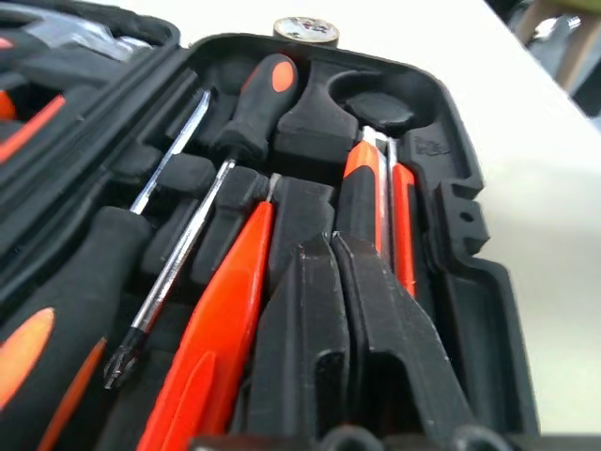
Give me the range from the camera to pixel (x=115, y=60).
18cm
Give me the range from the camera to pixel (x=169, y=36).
20cm
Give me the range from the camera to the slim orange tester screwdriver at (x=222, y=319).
9cm
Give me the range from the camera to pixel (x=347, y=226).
12cm
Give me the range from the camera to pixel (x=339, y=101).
19cm
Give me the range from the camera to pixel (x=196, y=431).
8cm
